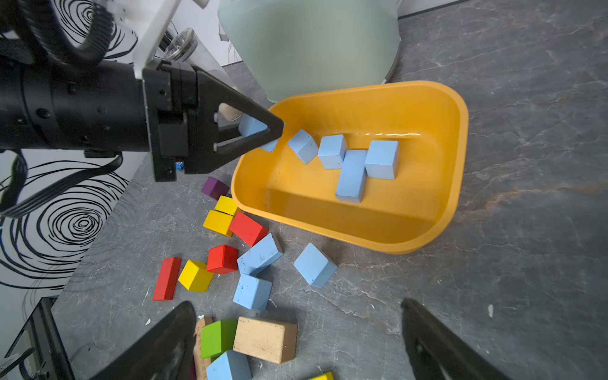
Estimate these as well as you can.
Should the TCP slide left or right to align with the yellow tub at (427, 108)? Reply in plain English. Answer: Horizontally, the yellow tub at (427, 108) is offset from the gripper to the right.
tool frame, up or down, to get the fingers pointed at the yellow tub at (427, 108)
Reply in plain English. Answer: In the end effector's frame, pointing straight at the yellow tub at (427, 108) requires the gripper to move up.
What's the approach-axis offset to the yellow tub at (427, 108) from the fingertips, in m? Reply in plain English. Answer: The fingertips would draw even with the yellow tub at (427, 108) after a forward move of 0.171 m.
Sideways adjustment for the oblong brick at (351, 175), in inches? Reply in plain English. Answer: For the fingers to line up with the oblong brick at (351, 175), the hand should shift 2.5 in to the right.
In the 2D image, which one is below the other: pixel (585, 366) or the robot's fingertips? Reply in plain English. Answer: Pixel (585, 366) appears below the robot's fingertips in the 2D image.
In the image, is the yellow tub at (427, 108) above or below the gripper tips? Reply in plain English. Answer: In the image, the yellow tub at (427, 108) is above the gripper tips.
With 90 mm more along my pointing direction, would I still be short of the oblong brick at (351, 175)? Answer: yes
